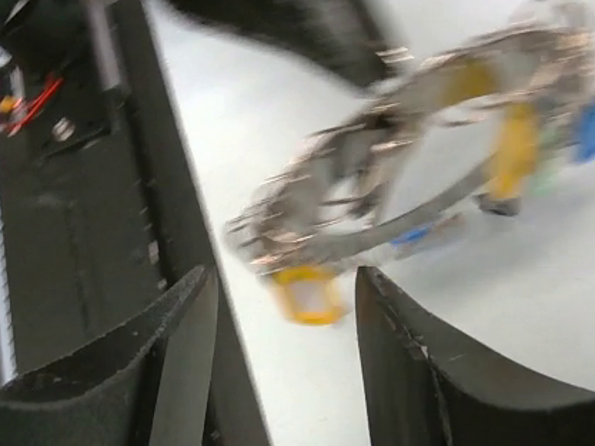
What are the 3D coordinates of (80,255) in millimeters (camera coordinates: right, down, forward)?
(-157, 24, 402)

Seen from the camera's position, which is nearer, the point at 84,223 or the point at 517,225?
the point at 517,225

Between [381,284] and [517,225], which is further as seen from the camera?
[517,225]

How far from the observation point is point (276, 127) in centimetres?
40.6

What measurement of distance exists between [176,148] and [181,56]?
8.2cm

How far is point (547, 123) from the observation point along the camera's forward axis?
18.2 cm

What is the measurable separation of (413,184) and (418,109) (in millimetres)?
208

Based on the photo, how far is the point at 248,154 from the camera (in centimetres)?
40.4

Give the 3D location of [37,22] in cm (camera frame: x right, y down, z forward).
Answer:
(-19.7, -15.3, 41.5)

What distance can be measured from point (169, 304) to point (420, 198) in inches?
10.79

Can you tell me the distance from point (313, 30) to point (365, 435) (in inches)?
9.91

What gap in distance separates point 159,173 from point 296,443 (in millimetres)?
218

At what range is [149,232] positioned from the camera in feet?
1.305

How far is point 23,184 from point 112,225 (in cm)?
9.3

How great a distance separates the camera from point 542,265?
1.093ft

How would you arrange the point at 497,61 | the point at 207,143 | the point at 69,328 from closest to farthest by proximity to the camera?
the point at 497,61, the point at 69,328, the point at 207,143

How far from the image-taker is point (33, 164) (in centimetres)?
44.0

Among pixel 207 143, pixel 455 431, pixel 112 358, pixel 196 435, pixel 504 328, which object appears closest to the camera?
pixel 455 431

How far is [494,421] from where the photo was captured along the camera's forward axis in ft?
0.161

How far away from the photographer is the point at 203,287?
4.89 inches

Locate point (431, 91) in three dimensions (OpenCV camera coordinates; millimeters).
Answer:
(39, -38, 163)

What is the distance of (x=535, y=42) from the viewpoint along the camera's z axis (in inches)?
6.51
